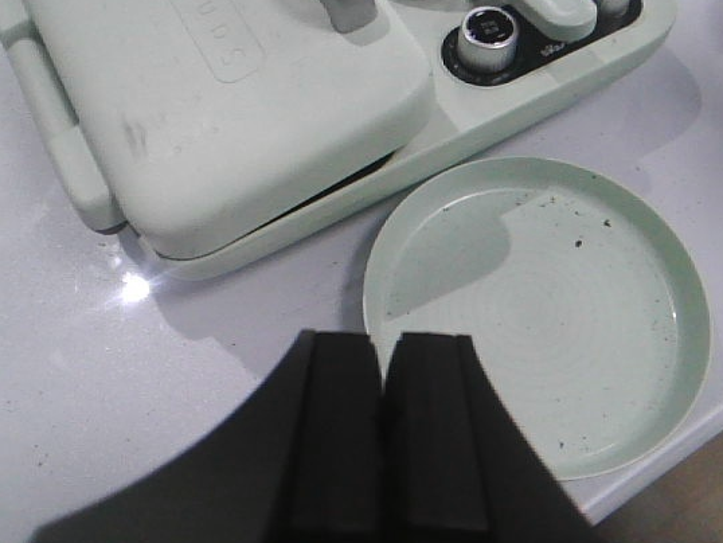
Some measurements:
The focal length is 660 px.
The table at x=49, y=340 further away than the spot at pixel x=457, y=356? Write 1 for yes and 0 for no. 1
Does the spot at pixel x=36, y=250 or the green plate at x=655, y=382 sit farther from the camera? The spot at pixel x=36, y=250.
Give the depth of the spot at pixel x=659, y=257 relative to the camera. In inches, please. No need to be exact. Around 15 inches.
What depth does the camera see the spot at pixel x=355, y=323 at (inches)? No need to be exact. Around 15 inches.
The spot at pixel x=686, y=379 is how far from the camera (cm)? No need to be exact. Around 34 centimetres.
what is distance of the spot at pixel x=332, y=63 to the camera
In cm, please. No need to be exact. Around 32 centimetres.
